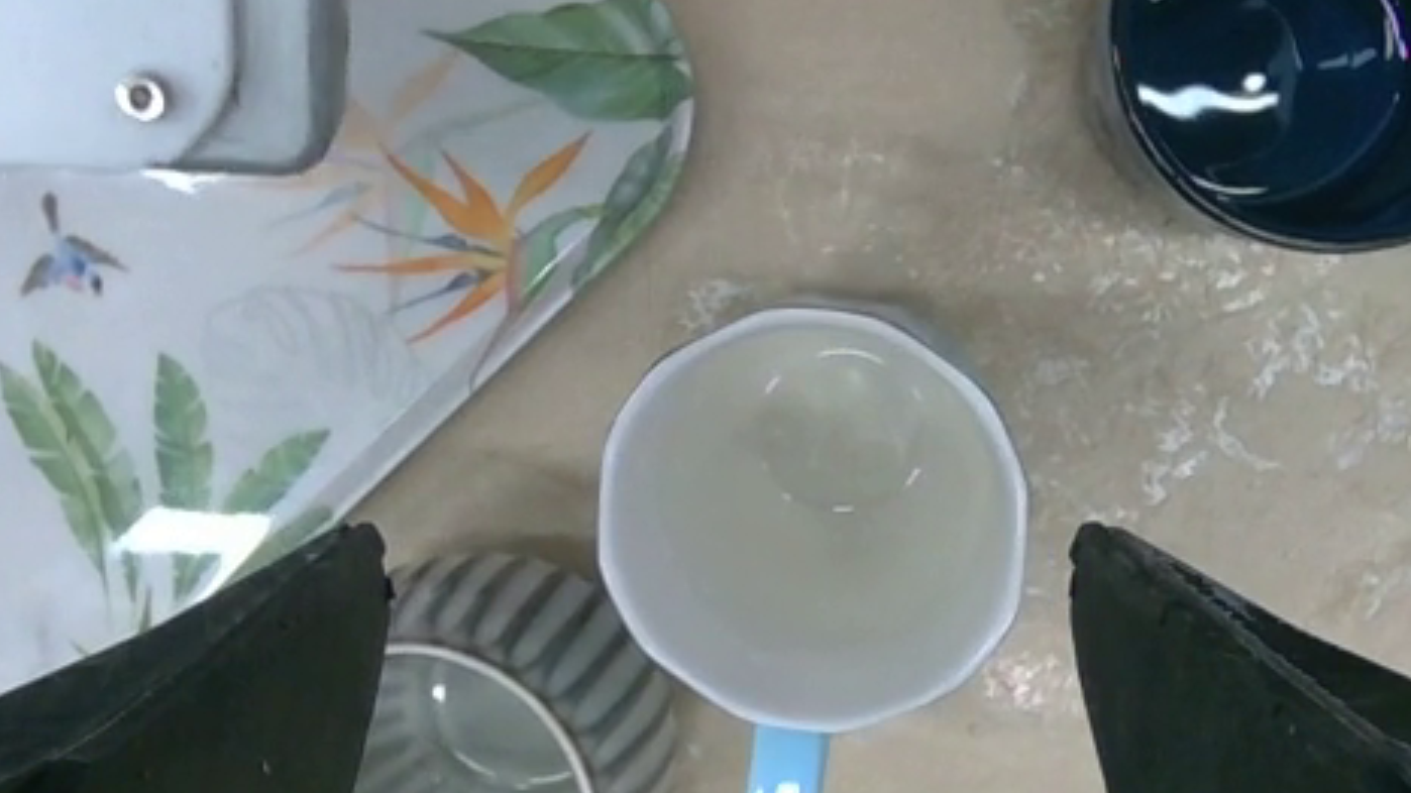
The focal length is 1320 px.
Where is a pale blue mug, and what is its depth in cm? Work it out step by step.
Position in the image: (812, 519)
Edges: (699, 340), (925, 706)
Apparent span = √((925 − 699)² + (706 − 340)²) = 430 px
Physical span ≈ 8.2 cm
Distance from the camera = focal length × physical span ÷ apparent span = 1320 × 8.2 ÷ 430 = 25.2 cm
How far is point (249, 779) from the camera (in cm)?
11.3
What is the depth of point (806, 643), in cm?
26.3
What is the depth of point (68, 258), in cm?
37.6
